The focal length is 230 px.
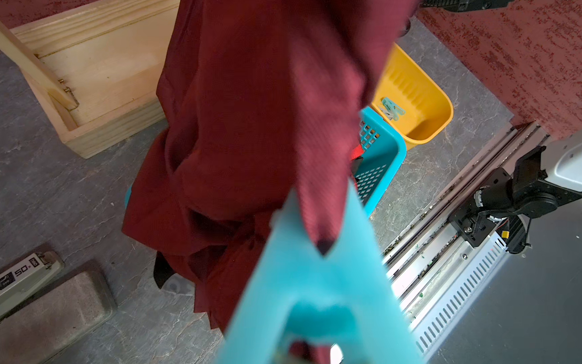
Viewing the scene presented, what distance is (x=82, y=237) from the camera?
1.110ft

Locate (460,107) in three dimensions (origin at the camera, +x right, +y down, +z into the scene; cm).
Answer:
(42.5, -17.6, 57.8)

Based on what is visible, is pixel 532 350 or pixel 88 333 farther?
pixel 532 350

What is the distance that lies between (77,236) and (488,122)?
0.884 m

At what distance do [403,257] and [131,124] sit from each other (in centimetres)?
53.7

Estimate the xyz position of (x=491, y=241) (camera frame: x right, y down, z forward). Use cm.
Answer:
(40.3, 11.2, 46.6)

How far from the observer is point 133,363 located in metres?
0.303

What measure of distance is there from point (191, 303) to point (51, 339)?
0.160 meters

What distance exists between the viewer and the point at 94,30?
437 mm

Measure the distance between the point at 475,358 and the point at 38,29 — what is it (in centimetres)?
91.8

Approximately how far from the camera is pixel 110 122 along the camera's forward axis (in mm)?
355

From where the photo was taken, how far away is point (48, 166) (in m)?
0.361

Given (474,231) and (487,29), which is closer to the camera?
(474,231)

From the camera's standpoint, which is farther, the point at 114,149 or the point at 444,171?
the point at 444,171

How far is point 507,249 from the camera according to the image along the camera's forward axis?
0.467 meters

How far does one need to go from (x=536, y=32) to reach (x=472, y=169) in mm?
329

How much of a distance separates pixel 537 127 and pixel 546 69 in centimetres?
13.2

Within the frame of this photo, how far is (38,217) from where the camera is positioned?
0.336 metres

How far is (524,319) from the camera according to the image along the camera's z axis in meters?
0.425

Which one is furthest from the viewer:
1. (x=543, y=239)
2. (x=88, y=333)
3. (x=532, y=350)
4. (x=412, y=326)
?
(x=543, y=239)

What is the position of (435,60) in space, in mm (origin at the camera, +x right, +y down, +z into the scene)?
(386, -306, 619)

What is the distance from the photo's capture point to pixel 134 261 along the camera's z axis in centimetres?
34.1

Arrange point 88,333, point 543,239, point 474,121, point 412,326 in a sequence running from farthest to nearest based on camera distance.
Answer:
point 474,121, point 543,239, point 412,326, point 88,333
